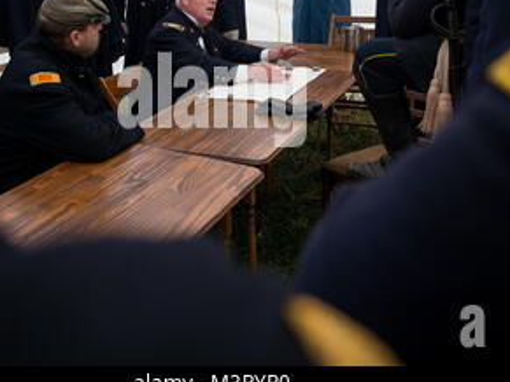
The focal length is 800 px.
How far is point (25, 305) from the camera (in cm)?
122.3
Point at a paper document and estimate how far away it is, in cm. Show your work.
Position in the image: (267, 88)
Edges: (209, 97), (323, 70)
Apparent span = sqrt((323 - 209)**2 + (97 - 70)**2) = 117 px
Physical span ~ 52.1 cm
Depth = focal length * physical span / apparent span = 800 * 52.1 / 117 = 356.2 cm
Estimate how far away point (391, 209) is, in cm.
130.5
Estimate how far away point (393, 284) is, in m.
1.297
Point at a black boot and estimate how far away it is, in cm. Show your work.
Position in the image: (388, 130)
Edges: (368, 177), (402, 91)
Apparent span = sqrt((402 - 368)**2 + (177 - 91)**2) = 92 px
Physical span ~ 41.1 cm
Depth = focal length * physical span / apparent span = 800 * 41.1 / 92 = 357.4 cm
